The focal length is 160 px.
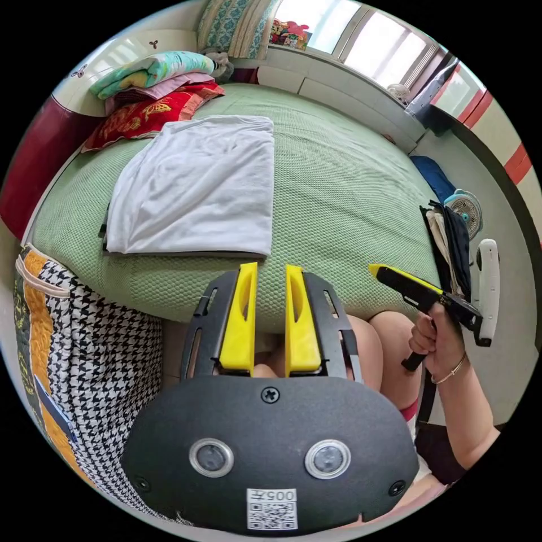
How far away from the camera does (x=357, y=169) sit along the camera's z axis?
16.33 inches

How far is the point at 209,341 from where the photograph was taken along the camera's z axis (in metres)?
0.067

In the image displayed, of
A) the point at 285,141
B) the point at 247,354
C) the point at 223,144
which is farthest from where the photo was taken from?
the point at 285,141

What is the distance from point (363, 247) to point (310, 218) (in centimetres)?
13.1

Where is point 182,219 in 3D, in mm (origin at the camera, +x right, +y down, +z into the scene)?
(-139, -83, 212)

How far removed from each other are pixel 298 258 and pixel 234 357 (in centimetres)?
22.2

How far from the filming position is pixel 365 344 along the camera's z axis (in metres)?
0.195

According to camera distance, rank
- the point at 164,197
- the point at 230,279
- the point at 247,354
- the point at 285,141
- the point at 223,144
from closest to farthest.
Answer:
1. the point at 247,354
2. the point at 230,279
3. the point at 164,197
4. the point at 223,144
5. the point at 285,141

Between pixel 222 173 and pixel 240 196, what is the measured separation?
0.060 metres

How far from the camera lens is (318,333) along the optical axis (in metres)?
0.073

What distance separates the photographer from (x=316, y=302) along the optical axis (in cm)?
8.9

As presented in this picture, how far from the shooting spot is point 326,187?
13.08 inches

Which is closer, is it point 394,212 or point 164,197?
point 164,197

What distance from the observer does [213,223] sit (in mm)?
224

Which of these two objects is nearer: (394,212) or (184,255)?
(184,255)

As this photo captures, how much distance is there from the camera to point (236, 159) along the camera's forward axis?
0.249m

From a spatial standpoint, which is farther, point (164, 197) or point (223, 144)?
point (223, 144)

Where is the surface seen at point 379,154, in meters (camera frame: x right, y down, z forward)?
(0.586, -0.649, 0.600)

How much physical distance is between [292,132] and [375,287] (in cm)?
52.6

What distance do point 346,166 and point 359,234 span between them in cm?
26.6

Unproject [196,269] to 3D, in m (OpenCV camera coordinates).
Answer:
(-0.115, -0.007, 0.222)

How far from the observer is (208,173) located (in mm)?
228

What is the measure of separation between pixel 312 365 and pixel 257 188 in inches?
10.69
